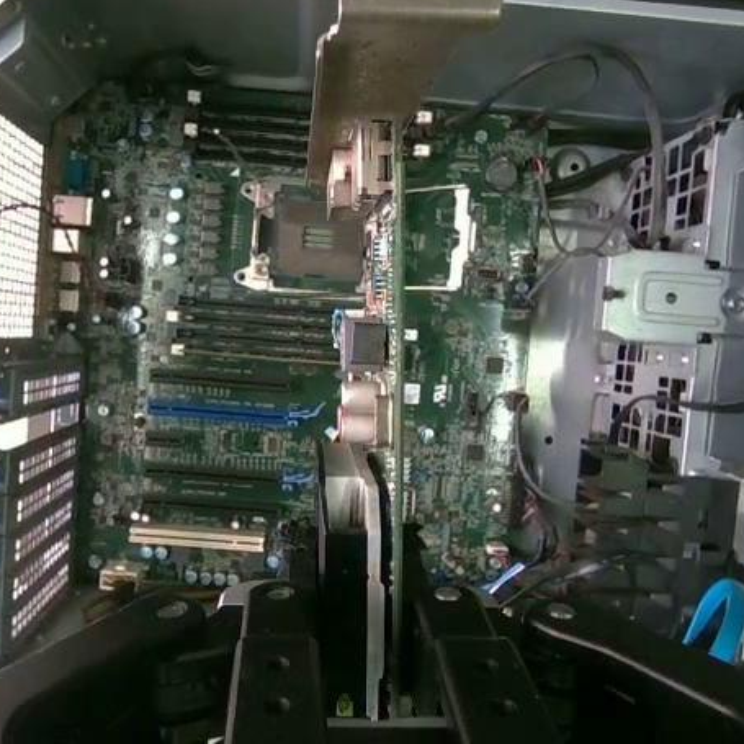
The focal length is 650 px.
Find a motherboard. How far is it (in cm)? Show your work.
Pixel: (211, 295)
Endpoints: (57, 332), (526, 356)
Size in the image = sqrt((526 - 57)^2 + (356 - 332)^2) = 470 px
Actual size ≈ 30.1 cm
Distance = focal length * actual size / size in the image = 650 * 30.1 / 470 = 41.6 cm
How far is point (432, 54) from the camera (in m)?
0.104
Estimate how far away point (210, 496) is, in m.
0.419
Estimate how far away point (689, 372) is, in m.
0.350
